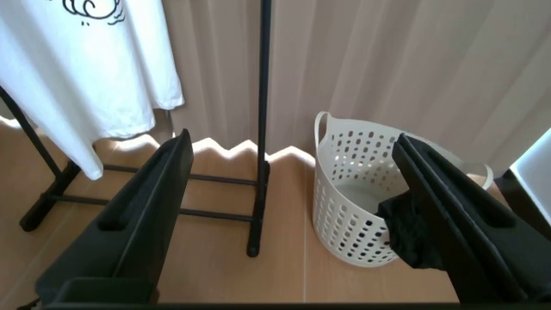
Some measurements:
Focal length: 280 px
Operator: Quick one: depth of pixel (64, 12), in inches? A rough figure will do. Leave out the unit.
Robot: 22
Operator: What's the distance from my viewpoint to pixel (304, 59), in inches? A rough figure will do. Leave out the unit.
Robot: 38
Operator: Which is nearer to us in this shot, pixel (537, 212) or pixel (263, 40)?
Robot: pixel (263, 40)
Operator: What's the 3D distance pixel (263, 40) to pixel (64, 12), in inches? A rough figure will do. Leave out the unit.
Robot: 16
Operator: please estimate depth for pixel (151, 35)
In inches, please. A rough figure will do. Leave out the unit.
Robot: 29
